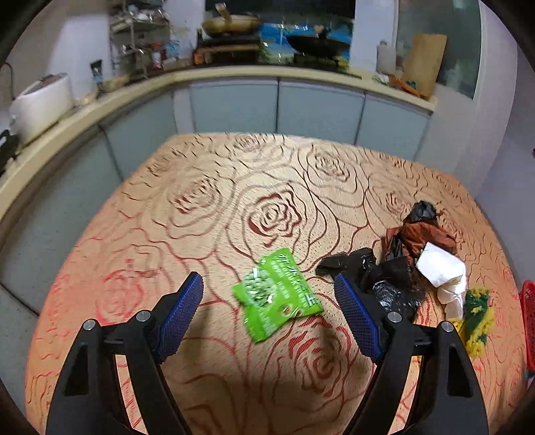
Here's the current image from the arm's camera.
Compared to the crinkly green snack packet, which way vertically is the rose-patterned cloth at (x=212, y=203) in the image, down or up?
Up.
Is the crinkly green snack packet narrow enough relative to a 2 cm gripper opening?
No.
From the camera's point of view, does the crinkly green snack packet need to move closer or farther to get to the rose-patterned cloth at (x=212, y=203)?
Farther.
